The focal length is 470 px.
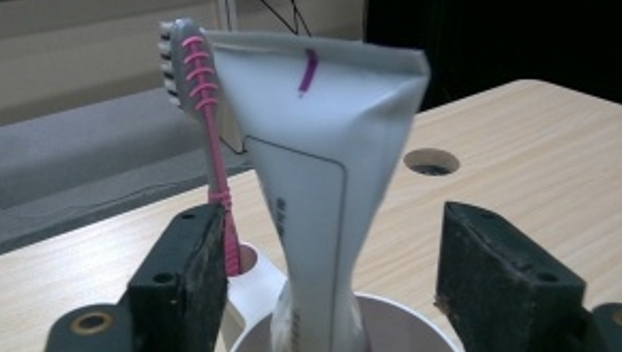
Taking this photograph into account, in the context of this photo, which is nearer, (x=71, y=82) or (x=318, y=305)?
(x=318, y=305)

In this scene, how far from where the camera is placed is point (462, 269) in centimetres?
9.2

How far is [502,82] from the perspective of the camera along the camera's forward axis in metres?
1.311

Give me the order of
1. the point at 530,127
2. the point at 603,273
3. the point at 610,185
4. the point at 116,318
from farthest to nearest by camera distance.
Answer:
the point at 530,127, the point at 610,185, the point at 603,273, the point at 116,318

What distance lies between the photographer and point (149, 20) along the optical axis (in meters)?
1.402

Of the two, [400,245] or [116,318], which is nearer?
[116,318]

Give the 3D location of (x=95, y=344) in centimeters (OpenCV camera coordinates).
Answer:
(-2.9, 2.3, 6.1)

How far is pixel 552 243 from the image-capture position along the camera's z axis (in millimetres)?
327

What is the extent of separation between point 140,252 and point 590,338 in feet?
1.037

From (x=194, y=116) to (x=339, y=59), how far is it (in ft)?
0.269

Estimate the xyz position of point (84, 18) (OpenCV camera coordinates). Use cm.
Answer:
(-63.8, -44.3, 130.5)

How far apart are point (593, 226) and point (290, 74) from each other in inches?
13.51

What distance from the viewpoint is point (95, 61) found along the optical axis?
137.8 centimetres

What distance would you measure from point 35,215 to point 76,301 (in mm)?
1437

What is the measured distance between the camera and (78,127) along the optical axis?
2.077 meters

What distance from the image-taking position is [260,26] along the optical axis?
5.191 ft

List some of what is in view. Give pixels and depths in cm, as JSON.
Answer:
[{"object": "pink toothbrush", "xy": [209, 127], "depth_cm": 14.3}, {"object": "tube", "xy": [324, 228], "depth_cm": 7.3}]

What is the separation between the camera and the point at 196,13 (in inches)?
57.96
